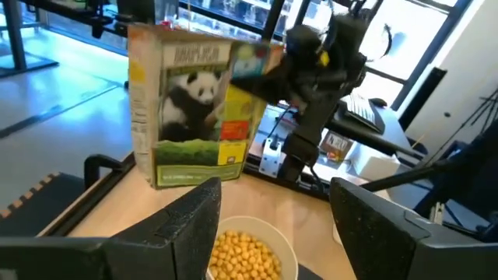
Shift the hand to face the bowl at (x=244, y=224): how much over and up or down?
A) right: 2 cm; down: 24 cm
B) left: 2 cm; down: 24 cm
C) right: 2 cm; up: 24 cm
D) left: 2 cm; up: 24 cm
Answer: B) left: 2 cm; down: 24 cm
What depth does the camera see the bowl at (x=244, y=224) at?
A) 45 cm
B) 97 cm
Answer: A) 45 cm
